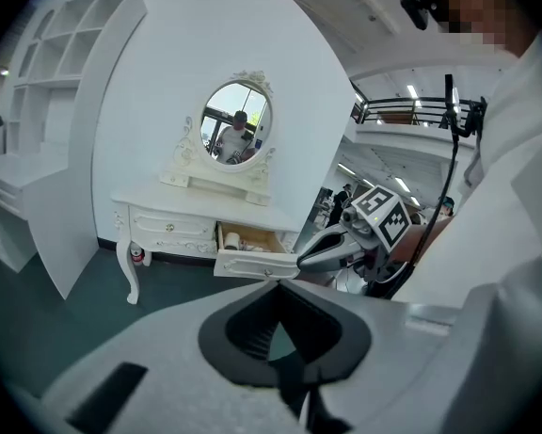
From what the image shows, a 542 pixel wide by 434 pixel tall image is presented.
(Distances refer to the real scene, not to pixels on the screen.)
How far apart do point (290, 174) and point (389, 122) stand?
3.310 meters

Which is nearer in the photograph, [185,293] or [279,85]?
[279,85]

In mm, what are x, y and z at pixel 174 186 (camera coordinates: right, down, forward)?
(-567, -175, 733)

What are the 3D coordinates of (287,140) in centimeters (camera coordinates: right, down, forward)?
(12.4, -57.6, 98.9)

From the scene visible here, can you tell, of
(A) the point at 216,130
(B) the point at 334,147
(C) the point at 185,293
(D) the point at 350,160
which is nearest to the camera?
(A) the point at 216,130

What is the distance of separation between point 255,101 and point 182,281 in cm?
151.9

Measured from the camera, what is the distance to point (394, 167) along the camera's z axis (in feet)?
10.670

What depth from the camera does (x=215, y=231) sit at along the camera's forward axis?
685 millimetres

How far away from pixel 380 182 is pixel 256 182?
211.05 inches

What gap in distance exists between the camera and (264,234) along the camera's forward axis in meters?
0.844

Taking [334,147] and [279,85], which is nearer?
[279,85]

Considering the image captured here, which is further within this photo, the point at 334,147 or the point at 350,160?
the point at 350,160

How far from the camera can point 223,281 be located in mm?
1261

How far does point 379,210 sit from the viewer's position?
0.578ft

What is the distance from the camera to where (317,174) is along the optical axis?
1239mm

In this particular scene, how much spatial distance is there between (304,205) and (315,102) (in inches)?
35.68

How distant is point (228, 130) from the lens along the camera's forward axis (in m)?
0.856

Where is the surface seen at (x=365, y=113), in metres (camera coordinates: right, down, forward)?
(2.339, -2.561, 2.641)

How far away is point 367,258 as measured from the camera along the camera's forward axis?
20.4 centimetres

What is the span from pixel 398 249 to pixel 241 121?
1.063 m

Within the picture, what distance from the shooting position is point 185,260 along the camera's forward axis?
4.139 ft

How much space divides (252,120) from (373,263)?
1056mm

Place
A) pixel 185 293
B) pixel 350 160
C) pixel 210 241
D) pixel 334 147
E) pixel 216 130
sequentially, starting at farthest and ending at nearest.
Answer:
1. pixel 350 160
2. pixel 334 147
3. pixel 185 293
4. pixel 216 130
5. pixel 210 241
